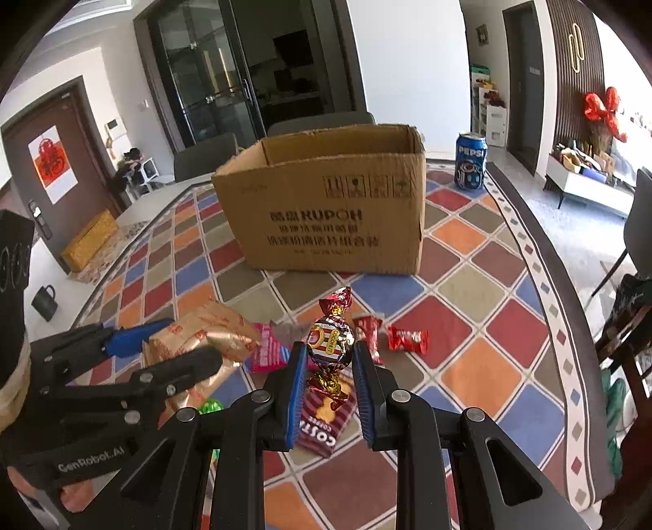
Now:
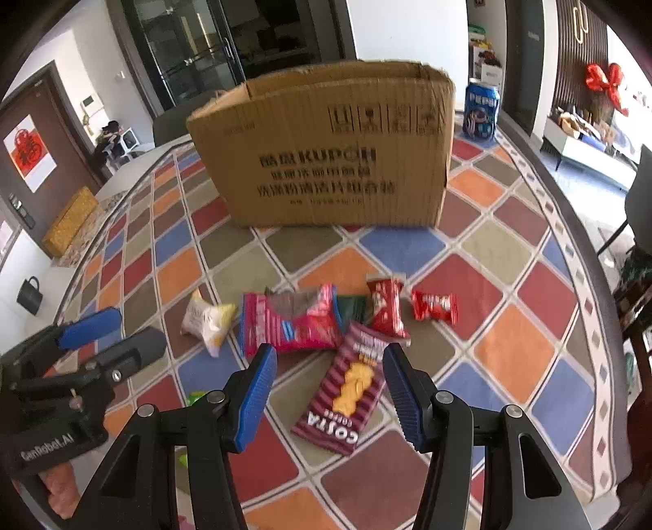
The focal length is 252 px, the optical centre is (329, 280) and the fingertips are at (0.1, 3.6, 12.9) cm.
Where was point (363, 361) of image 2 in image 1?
[342, 380]
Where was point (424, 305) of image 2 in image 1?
[397, 338]
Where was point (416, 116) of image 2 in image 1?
[392, 183]
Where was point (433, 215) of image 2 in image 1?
[413, 264]
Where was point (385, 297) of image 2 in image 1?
[365, 331]
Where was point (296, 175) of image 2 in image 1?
[299, 229]
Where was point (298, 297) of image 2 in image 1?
[296, 328]
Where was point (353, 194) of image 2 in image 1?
[345, 246]
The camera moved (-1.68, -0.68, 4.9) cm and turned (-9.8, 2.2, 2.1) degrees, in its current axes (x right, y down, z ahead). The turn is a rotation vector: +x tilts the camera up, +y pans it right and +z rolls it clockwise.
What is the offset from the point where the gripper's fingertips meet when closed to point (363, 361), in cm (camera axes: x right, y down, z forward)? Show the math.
Same point in image 1: (342, 380)
Lens distortion: too large to triangulate
Estimated depth: about 16.3 cm
Right of the camera: about 2.3 cm
Down from the camera: about 5.5 cm
From the fingertips = (right, down, depth) - fingertips = (2.3, 5.5, 16.3) - (0.1, 3.6, 12.9) = (2.2, 1.9, 3.4) cm
If I closed now, would that point be between the fingertips? no
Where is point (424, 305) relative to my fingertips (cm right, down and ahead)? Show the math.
Same point in image 1: (397, 338)
Lens distortion: small
Corrected for the turn = (397, 338) rotated by (9.8, -2.2, -2.1) degrees = (386, 291)
Shift in x = 386 - 424 = -38 px
Pixels from centre = 386 - 329 = 57 px
Depth = (focal length * move right - pixels from centre * move ahead) / shift = (252 * (-1.68) - 57 * 4.9) / (-38) = (-423.36 - 279.3) / (-38) = -702.66 / (-38) = 18.5 cm
Right of the camera: about 7.3 cm
Down from the camera: about 1.9 cm
From the fingertips = (right, down, depth) - fingertips = (7.3, 1.9, 18.5) - (0.1, 3.6, 12.9) = (7.2, -1.7, 5.6) cm
If I closed now, would that point be between the fingertips? no
